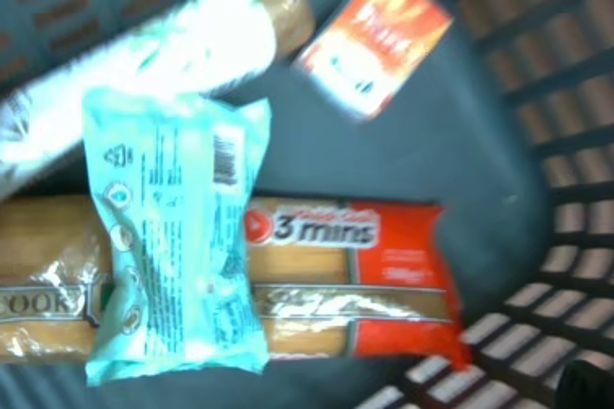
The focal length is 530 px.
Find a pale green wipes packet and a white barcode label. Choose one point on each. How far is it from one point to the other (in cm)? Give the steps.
Pale green wipes packet: at (175, 145), depth ≈ 21.8 cm
White barcode label: at (228, 144), depth ≈ 22.3 cm
Gap in the image plane ≈ 2.2 cm
Depth gap = 22.3 − 21.8 = 0.5 cm
Distance = √(gap in the image plane² + depth gap²) = √(2.2² + 0.5²) = 2.3 cm
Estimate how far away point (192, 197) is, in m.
0.224
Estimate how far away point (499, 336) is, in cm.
28.0
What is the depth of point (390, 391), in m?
0.288
